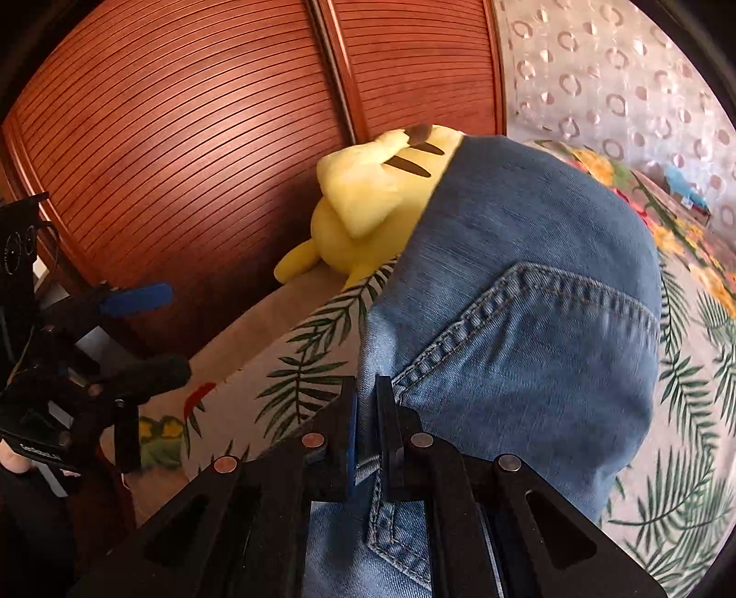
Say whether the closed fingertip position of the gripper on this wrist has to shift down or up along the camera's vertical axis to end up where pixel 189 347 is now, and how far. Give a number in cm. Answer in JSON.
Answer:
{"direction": "down", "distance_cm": 4.6}

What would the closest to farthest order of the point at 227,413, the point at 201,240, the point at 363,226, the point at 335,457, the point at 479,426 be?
1. the point at 335,457
2. the point at 479,426
3. the point at 227,413
4. the point at 363,226
5. the point at 201,240

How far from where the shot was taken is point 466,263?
0.438 feet

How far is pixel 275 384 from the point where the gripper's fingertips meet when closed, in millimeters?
77

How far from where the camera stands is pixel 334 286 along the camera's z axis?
20.50 inches

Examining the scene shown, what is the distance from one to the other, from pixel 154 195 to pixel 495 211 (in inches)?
22.11

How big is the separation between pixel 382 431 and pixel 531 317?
3.65 inches

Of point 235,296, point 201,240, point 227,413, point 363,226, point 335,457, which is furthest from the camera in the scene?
point 235,296

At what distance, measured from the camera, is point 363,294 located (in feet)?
0.679

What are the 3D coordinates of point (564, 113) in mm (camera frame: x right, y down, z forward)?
(1255, -1265, 1102)

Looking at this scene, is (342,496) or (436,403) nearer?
(342,496)

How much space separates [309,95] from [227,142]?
0.671 ft

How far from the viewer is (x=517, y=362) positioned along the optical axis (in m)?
0.120

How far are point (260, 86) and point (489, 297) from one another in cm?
58.3

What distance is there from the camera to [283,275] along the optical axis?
1.840ft

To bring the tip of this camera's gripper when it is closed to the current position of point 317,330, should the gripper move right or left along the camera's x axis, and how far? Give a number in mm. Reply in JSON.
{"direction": "left", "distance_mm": 35}

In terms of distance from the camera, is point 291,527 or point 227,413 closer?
point 291,527

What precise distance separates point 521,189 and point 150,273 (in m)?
0.635

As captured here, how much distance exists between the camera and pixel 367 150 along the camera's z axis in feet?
1.352

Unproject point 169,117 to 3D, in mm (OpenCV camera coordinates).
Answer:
(-353, -356, 323)

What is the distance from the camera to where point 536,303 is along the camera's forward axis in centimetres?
12.3

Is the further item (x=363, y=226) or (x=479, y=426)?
(x=363, y=226)

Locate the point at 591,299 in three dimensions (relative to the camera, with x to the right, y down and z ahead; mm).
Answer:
(120, -8, 115)

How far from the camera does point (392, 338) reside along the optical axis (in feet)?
0.420

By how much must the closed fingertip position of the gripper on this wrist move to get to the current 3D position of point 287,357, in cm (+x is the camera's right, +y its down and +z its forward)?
(-5.5, -0.7, 5.9)

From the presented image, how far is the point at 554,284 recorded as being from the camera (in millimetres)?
123

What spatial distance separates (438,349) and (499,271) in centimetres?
5.1
